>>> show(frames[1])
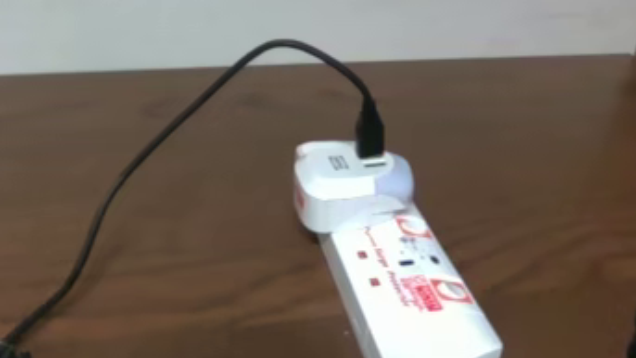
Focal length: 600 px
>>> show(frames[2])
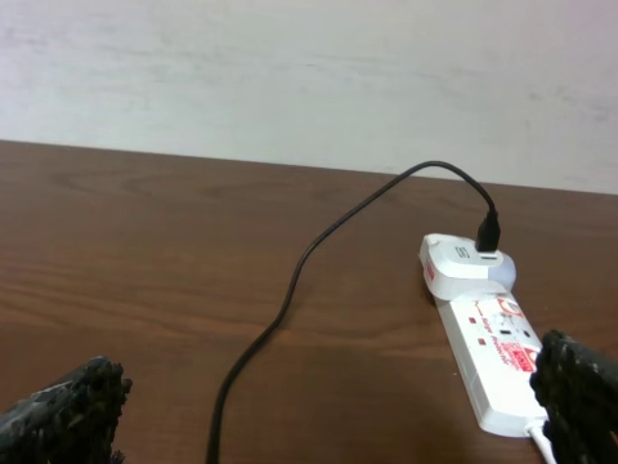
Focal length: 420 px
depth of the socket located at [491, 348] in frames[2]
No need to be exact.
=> 298 mm.
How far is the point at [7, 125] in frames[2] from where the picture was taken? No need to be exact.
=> 611 mm.
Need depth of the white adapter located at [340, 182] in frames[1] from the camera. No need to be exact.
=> 343 mm.
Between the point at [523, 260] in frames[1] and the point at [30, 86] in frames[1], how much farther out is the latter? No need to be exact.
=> 171 mm.
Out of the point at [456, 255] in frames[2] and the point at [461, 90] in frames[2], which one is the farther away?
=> The point at [461, 90] in frames[2].
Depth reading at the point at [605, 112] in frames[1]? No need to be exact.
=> 584 mm.
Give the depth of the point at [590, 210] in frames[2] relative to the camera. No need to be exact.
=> 572 mm.
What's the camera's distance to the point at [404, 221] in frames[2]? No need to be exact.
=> 504 mm.
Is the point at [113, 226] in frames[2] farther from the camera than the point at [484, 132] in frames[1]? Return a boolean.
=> False
